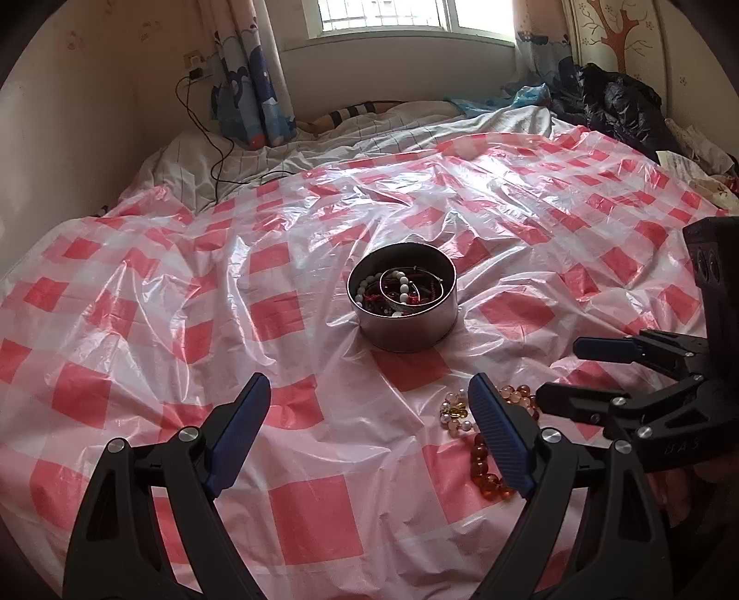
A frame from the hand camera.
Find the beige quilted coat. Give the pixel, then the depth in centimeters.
No beige quilted coat visible
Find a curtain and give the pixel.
x=250, y=79
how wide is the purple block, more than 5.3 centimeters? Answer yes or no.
No purple block visible
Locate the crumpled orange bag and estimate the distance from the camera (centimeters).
Not in view
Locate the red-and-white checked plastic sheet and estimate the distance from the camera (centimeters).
x=300, y=508, 13.4 centimeters
